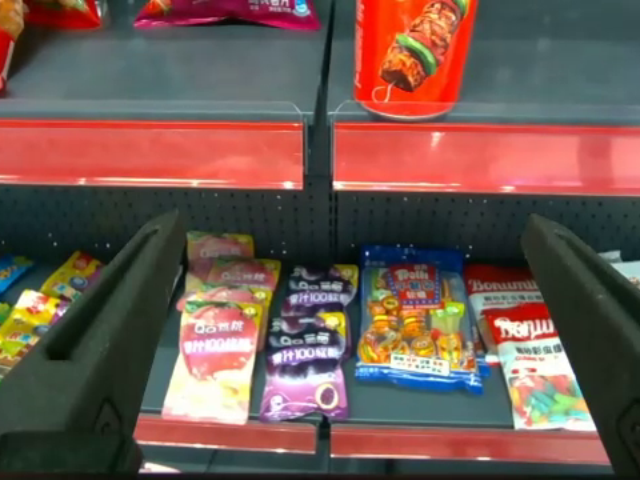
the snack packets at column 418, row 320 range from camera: 602 mm
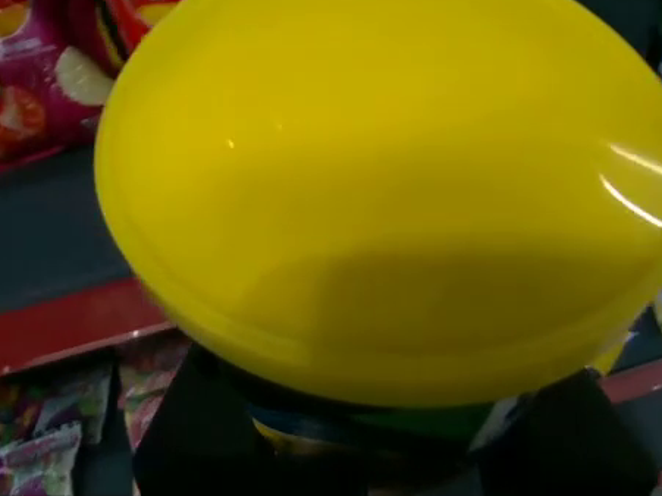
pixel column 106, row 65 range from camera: 436 mm
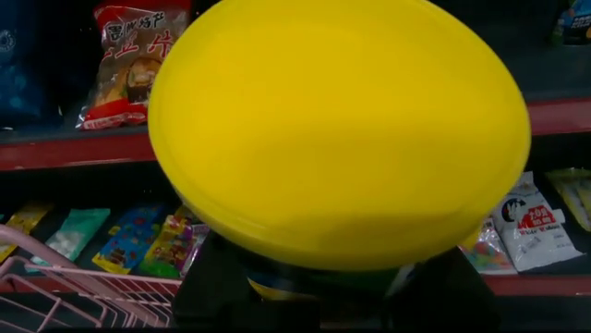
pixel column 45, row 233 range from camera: 900 mm
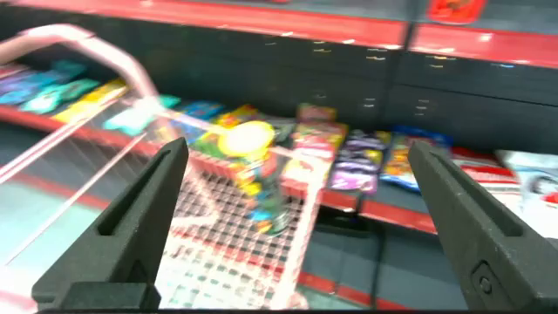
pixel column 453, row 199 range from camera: 94 mm
